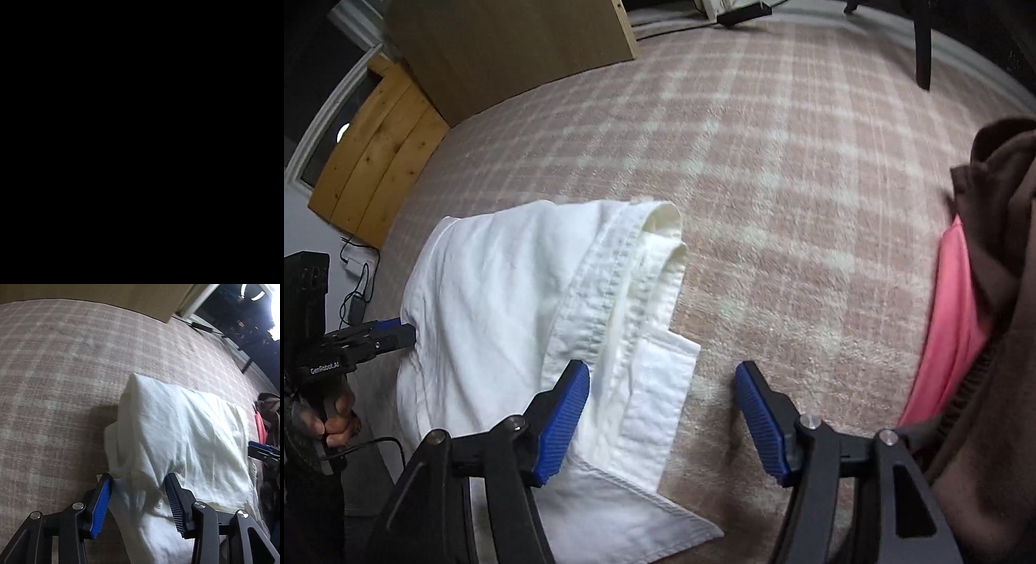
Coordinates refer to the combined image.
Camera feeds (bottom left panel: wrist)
Prompt: Estimate, in the real 3D scene, the distance from the folded white shirt at [180, 443] to point [216, 354].
Response: 15.6in.

Prompt: Estimate, in the real 3D scene, the distance from point [58, 516] to point [89, 440].
Response: 4.0in.

Prompt: Estimate, in the real 3D scene, the distance from point [158, 355] to point [263, 474].
Response: 14.2in.

Prompt: Estimate, in the real 3D scene, the distance from point [85, 380] to point [66, 525].
Response: 6.7in.

Prompt: Find the distance between the folded white shirt at [180, 443] and the camera.
Response: 4.8in.

